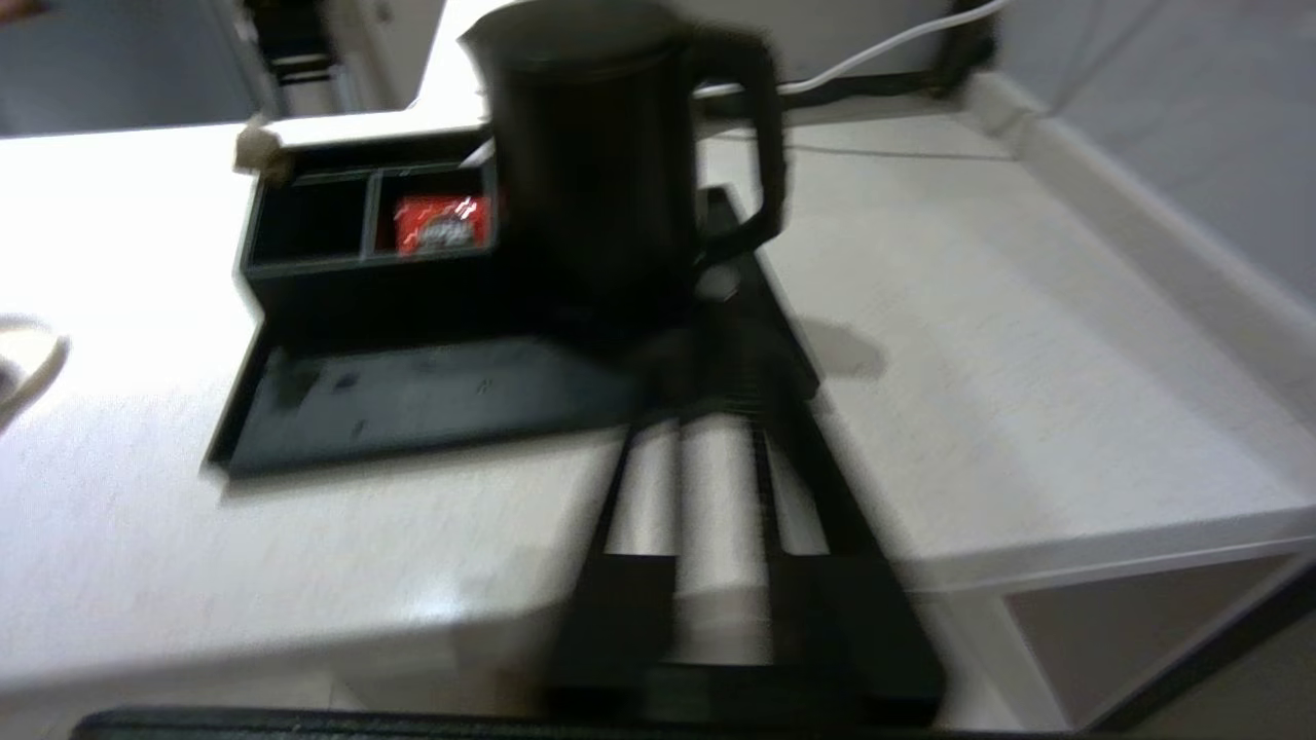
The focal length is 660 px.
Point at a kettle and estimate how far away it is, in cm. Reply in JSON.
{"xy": [591, 65], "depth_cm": 30.4}
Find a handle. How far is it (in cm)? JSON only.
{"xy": [733, 54], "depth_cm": 32.6}
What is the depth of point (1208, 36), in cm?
44.5
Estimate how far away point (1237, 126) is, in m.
0.433
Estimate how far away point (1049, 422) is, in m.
0.388
